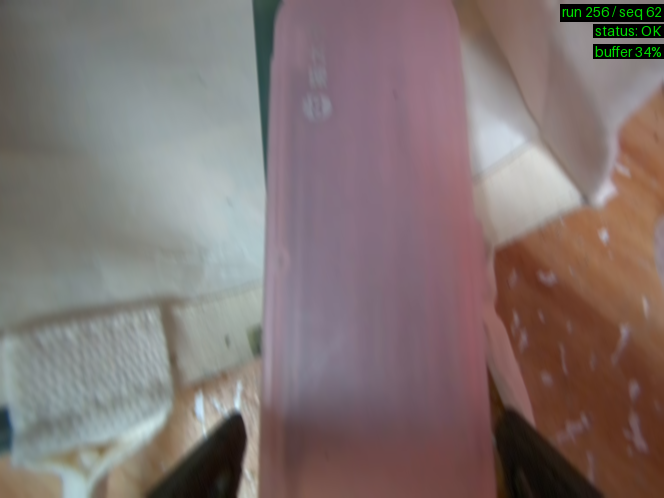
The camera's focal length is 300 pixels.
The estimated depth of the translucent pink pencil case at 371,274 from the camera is 9 centimetres.
